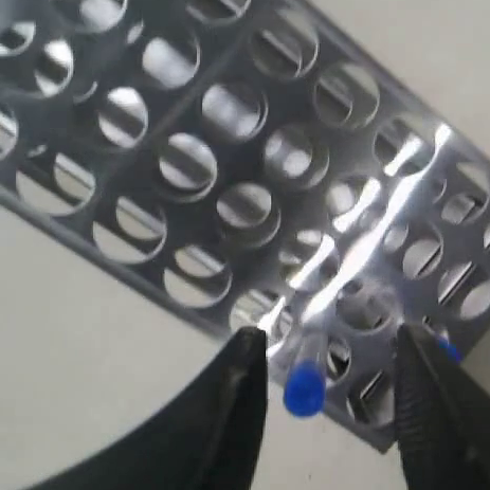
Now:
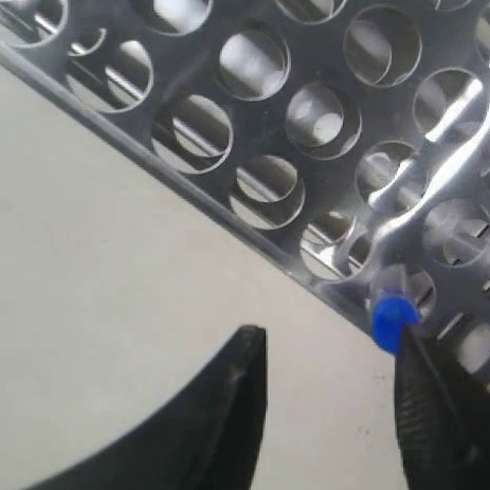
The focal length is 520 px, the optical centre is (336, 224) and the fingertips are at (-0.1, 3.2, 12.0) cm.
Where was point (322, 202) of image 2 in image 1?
[247, 284]
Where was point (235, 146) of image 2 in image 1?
[168, 240]
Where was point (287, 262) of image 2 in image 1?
[218, 335]
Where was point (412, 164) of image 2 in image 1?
[325, 250]
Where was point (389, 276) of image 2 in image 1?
[309, 343]
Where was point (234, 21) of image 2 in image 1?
[166, 138]
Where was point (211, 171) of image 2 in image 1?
[146, 261]
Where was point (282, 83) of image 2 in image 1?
[210, 185]
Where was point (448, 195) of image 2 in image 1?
[358, 274]
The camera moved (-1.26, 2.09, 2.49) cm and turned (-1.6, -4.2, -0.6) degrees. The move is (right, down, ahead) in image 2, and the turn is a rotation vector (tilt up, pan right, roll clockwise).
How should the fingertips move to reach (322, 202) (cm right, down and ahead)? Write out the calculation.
Same point in image 1: (247, 284)
Lens distortion: small
Without the rotation = (247, 284) rotated by (1.6, 4.2, 0.6) degrees = (285, 268)
Shift in y = 268 - 202 = 66 px
Pixels from centre = 268 - 224 = 44 px
Depth = (focal length · move down - pixels from centre · move ahead) / shift = (520 · 2.09 - 44 · 2.49) / 66 = (1086.8 - 109.56) / 66 = 977.24 / 66 = 14.8 cm
Right of the camera = (x - centre x) · depth / focal length = (322 - 336) · 14.8 / 520 = -0.4 cm
Down from the camera = (y - centre y) · depth / focal length = (202 - 224) · 14.8 / 520 = -0.6 cm
From the fingertips = (right, down, depth) - fingertips = (-0.4, -0.6, 14.8) - (-0.1, 3.2, 12.0) = (-0.3, -3.8, 2.8) cm
Between the fingers? no
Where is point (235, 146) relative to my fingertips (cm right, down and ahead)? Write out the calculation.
Same point in image 1: (168, 240)
Lens distortion: small
Without the rotation = (168, 240) rotated by (1.6, 4.2, 0.6) degrees = (209, 224)
Shift in y = 224 - 146 = 78 px
Pixels from centre = 224 - 224 = 0 px
Depth = (focal length · move down - pixels from centre · move ahead) / shift = (520 · 2.09 - 0 · 2.49) / 78 = (1086.8 - 0) / 78 = 1086.8 / 78 = 13.9 cm
Right of the camera = (x - centre x) · depth / focal length = (235 - 336) · 13.9 / 520 = -2.7 cm
Down from the camera = (y - centre y) · depth / focal length = (146 - 224) · 13.9 / 520 = -2.1 cm
From the fingertips = (right, down, depth) - fingertips = (-2.7, -2.1, 13.9) - (-0.1, 3.2, 12.0) = (-2.6, -5.3, 1.9) cm
Between the fingers? no
